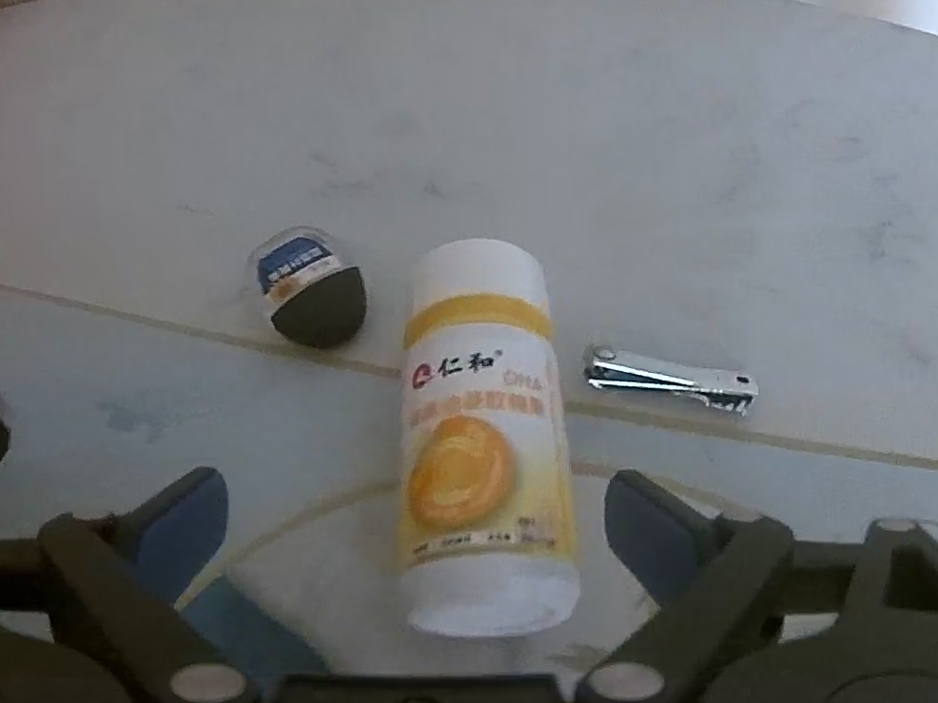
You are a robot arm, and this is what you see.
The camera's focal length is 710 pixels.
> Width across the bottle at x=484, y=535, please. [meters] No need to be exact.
Approximately 0.04 meters.
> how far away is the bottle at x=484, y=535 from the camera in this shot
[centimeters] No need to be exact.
Estimated at 15 centimeters.
